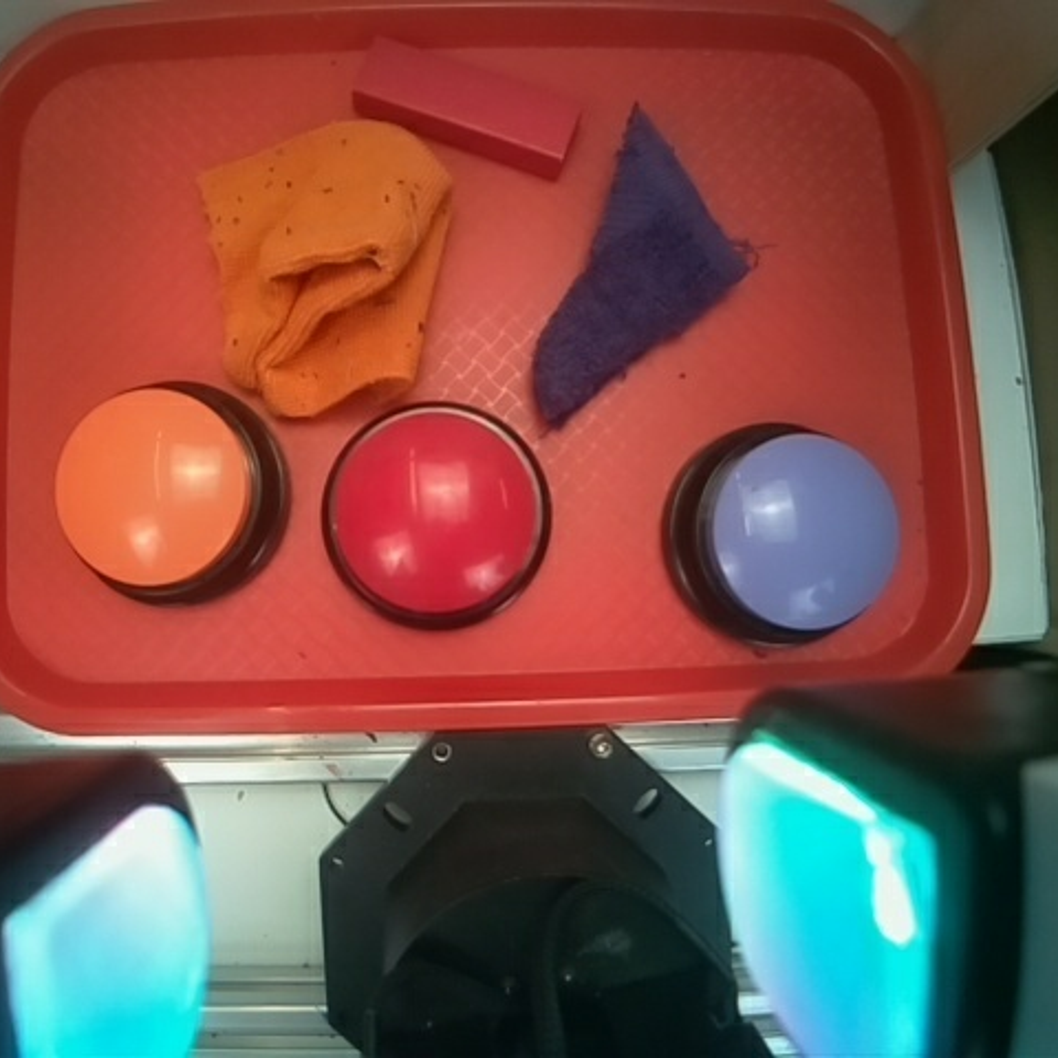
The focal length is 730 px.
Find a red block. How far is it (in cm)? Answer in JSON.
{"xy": [466, 104], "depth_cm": 30.8}
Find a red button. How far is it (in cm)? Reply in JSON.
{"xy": [435, 514], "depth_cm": 27.6}
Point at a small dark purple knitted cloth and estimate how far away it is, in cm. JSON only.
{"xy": [631, 270], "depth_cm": 31.3}
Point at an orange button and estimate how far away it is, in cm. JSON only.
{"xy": [164, 488], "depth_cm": 27.0}
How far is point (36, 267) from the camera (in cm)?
31.5
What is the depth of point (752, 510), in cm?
27.2
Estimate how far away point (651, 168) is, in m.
0.314
